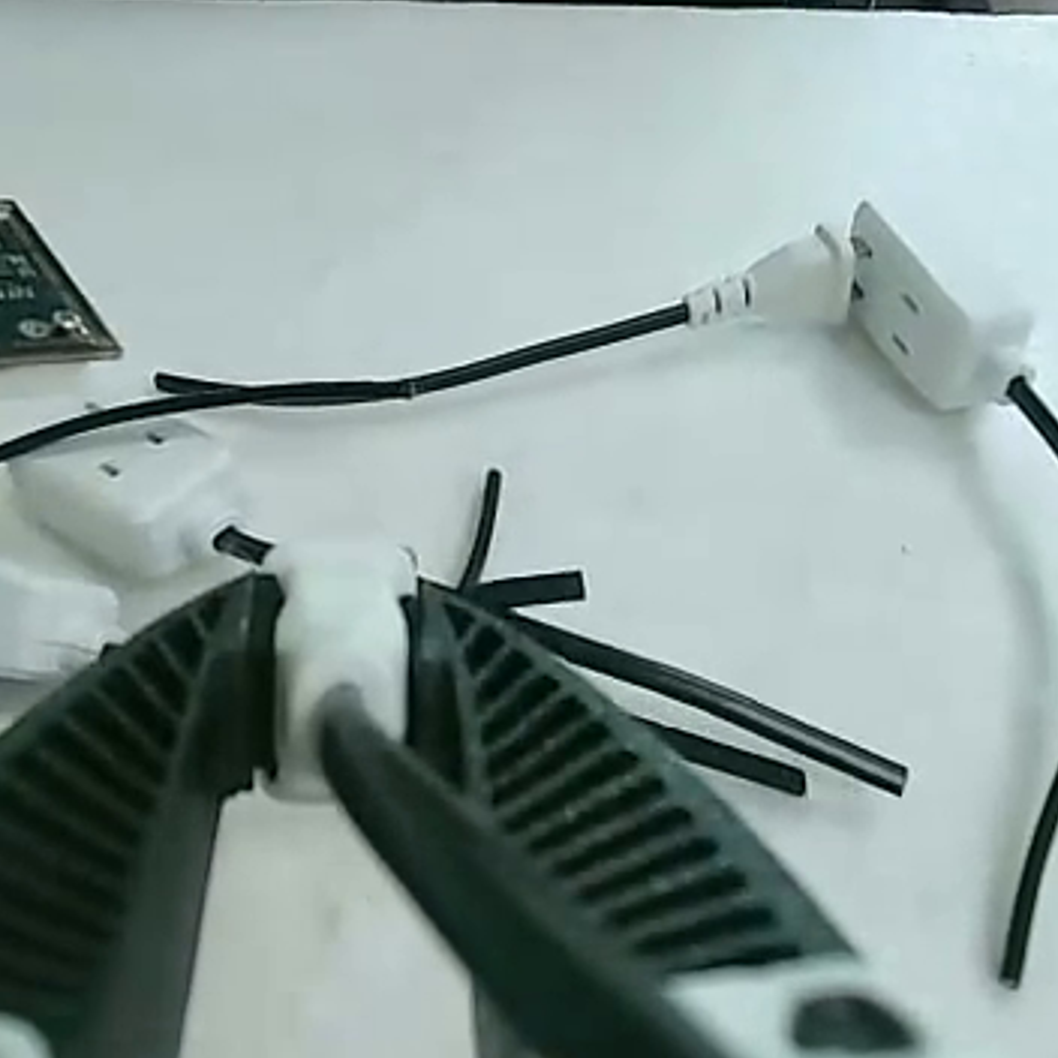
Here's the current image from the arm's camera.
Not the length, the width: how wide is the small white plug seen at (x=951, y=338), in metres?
Around 0.029 m, I'd say.
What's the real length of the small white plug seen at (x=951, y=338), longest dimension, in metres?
around 0.052 m
